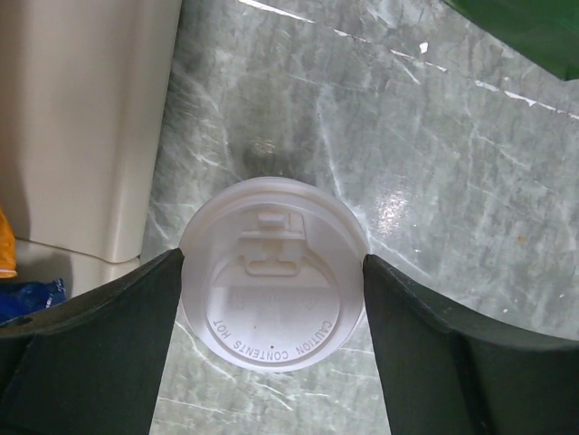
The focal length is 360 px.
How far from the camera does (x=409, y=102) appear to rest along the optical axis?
0.24 metres

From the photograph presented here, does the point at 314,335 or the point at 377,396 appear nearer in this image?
the point at 314,335

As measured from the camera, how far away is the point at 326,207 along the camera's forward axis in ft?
0.46

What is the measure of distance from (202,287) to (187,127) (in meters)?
0.15

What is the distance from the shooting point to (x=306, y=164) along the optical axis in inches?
10.04

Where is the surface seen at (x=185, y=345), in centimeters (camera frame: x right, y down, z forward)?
(-8.5, 10.3, 29.0)

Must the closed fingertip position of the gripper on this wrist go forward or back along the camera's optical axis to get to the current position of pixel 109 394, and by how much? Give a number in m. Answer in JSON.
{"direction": "back", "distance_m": 0.063}

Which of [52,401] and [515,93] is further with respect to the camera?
[515,93]

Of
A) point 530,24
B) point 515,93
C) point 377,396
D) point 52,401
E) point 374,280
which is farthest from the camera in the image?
point 377,396

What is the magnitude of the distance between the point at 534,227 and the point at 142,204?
0.946 ft

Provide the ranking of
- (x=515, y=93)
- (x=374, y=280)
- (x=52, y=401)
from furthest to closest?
(x=515, y=93) > (x=374, y=280) > (x=52, y=401)

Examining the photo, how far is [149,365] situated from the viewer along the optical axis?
0.11 m

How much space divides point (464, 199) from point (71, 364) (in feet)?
0.85

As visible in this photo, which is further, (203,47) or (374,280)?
(203,47)

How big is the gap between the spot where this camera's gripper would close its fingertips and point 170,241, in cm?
14.6

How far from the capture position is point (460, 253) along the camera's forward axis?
269mm

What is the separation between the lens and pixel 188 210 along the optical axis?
0.866 feet

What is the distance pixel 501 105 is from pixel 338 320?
203 millimetres

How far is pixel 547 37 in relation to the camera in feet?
0.68

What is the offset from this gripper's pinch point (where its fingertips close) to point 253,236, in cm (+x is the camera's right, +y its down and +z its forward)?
(-0.8, -1.1, -1.1)

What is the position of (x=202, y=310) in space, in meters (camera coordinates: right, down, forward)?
(-0.035, 0.037, 0.143)

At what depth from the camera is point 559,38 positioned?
0.20 m

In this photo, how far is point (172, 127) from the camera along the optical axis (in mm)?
250

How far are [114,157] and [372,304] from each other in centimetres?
18.8

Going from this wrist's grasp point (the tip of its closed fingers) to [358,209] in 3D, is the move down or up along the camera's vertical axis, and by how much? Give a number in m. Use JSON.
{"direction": "up", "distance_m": 0.025}

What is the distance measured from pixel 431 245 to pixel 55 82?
27.8cm

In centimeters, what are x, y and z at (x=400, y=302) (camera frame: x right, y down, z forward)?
(3.2, 2.4, 10.1)
